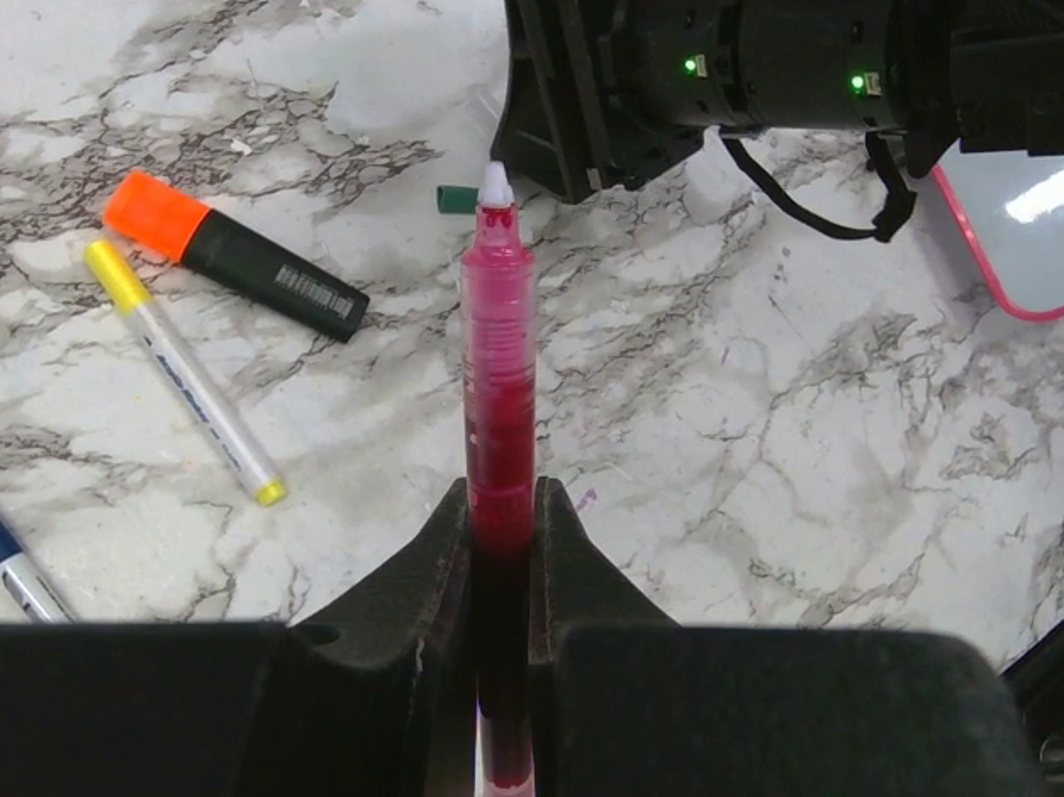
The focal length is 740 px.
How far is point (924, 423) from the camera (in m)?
0.44
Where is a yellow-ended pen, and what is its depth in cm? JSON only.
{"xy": [146, 321], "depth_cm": 28.5}
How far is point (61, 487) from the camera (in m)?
0.27
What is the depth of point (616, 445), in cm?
36.0
